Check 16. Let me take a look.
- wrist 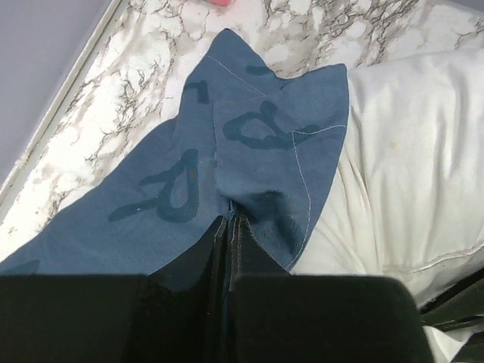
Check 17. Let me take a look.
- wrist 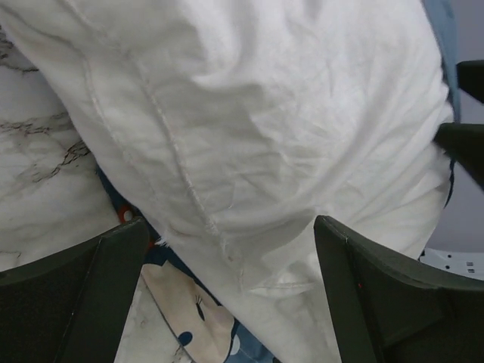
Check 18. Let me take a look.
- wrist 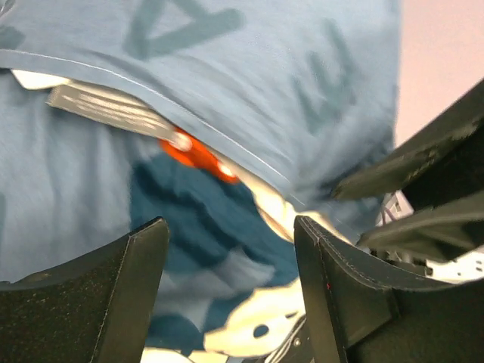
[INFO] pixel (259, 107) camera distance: 17 cm
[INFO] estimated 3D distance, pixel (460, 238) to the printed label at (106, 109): 22 cm
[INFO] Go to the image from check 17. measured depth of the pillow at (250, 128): 12 cm
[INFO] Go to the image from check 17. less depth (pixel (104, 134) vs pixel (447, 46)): pixel (104, 134)
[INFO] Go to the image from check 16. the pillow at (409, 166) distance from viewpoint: 18 cm
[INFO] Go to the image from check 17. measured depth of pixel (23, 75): 22 cm
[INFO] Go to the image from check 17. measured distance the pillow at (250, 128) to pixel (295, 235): 7 cm
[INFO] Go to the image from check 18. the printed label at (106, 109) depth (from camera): 14 cm
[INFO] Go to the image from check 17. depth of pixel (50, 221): 22 cm
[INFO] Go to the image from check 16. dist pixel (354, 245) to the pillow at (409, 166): 6 cm
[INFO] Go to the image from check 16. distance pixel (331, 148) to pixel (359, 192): 3 cm
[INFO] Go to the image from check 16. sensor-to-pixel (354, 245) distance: 18 cm
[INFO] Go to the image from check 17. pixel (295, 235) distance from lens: 17 cm
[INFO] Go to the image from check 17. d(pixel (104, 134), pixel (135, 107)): 2 cm
